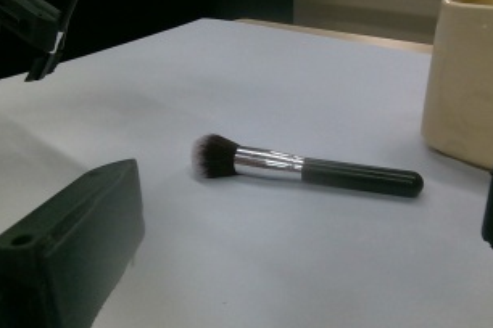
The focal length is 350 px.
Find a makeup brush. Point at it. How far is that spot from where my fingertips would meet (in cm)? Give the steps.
Where the fingertips would meet: pixel (307, 167), depth: about 11.2 cm
Makeup brush: pixel (224, 159), depth: about 25.4 cm
Ahead = object depth - fingertip depth = 25.4 - 11.2 = 14.2 cm
Right of the fingertips: about -4.9 cm
Down from the fingertips: about 0.3 cm
Total distance = sqrt(ahead^2 + right^2 + down^2) = sqrt(14.2^2 + (-4.9)^2 + 0.3^2) = 15.0 cm
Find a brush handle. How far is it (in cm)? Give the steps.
Location: (343, 176)
Opposite edges: (302, 169), (423, 185)
Size in the image = sqrt((423 - 302)^2 + (185 - 169)^2) = 122 px
Real size: about 7.9 cm
Distance = focal length * real size / size in the image = 350 * 7.9 / 122 = 22.7 cm
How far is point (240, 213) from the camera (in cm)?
23.0
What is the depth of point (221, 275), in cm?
19.1
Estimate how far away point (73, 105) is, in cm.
39.8
